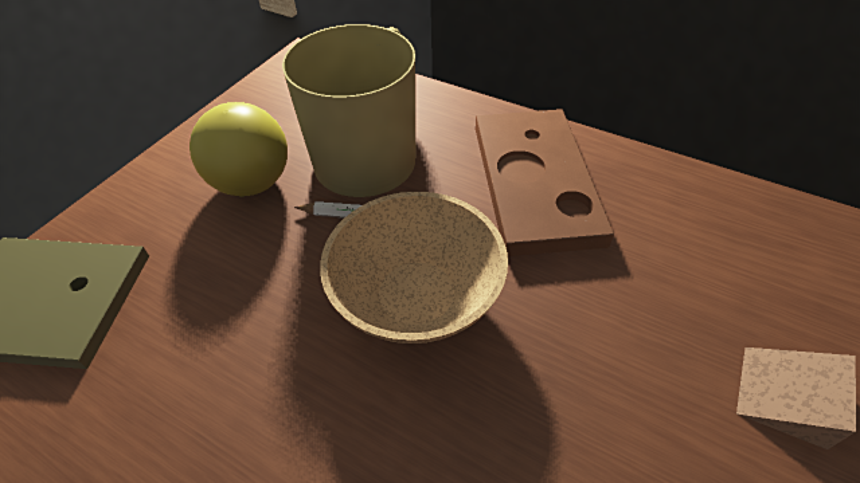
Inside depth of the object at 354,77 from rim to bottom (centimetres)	9
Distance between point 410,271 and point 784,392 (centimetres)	22
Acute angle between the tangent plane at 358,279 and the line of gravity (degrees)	44
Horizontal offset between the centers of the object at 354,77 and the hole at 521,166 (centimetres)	12
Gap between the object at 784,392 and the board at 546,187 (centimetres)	10
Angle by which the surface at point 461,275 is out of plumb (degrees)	48
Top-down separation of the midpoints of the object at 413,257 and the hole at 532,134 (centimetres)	17
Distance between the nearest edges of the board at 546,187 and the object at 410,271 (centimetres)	2
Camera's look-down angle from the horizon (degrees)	50
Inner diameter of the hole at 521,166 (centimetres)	4
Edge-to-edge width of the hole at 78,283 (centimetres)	1
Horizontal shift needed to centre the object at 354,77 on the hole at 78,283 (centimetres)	21
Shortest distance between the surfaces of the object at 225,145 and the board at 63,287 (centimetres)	6
